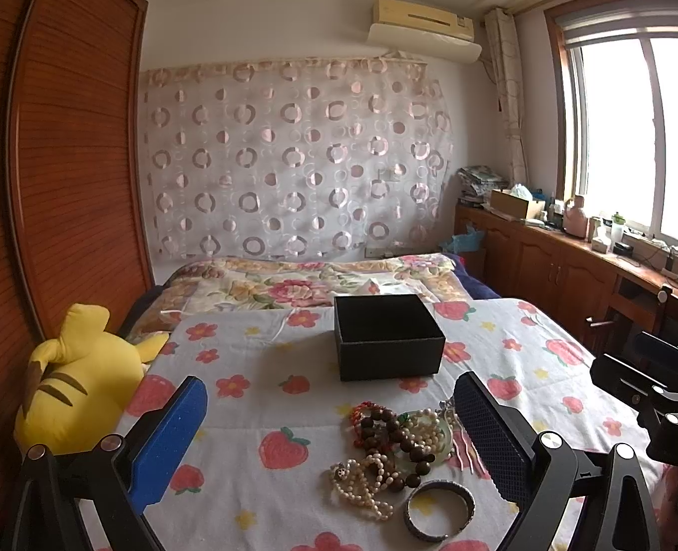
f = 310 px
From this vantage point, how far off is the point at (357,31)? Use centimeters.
about 172.9 cm
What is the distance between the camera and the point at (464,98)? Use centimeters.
about 200.9 cm
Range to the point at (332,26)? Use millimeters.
about 1697 mm
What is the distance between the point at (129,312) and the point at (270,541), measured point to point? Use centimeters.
about 114.2 cm
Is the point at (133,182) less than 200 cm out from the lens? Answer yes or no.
yes
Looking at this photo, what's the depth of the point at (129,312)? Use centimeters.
about 100.1 cm
